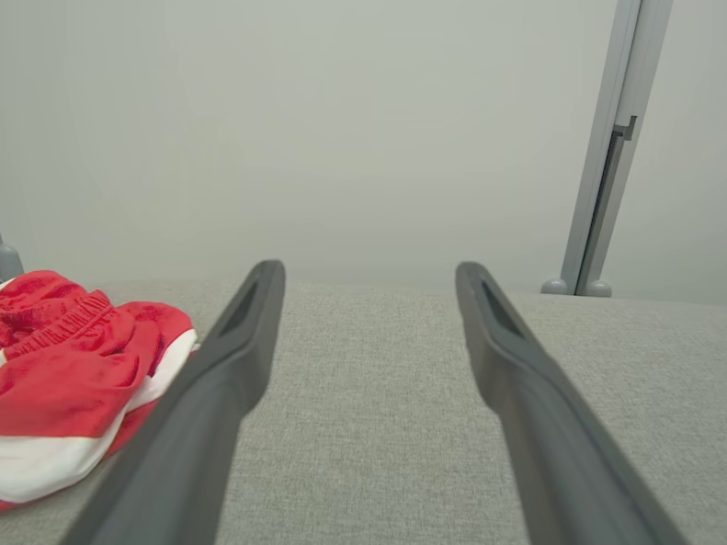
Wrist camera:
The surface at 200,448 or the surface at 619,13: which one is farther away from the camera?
The surface at 619,13
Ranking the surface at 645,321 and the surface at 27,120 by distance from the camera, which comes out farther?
The surface at 27,120
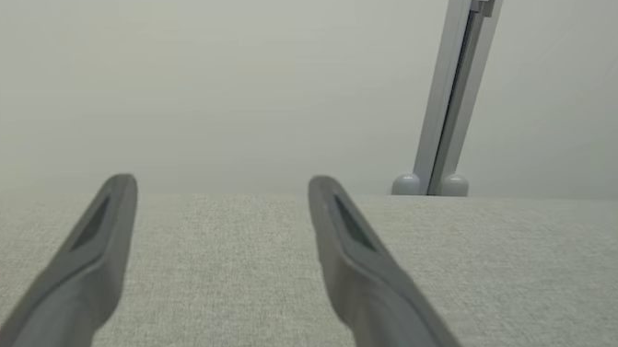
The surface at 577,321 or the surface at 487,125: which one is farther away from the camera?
The surface at 487,125
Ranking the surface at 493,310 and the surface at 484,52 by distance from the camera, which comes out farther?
The surface at 484,52
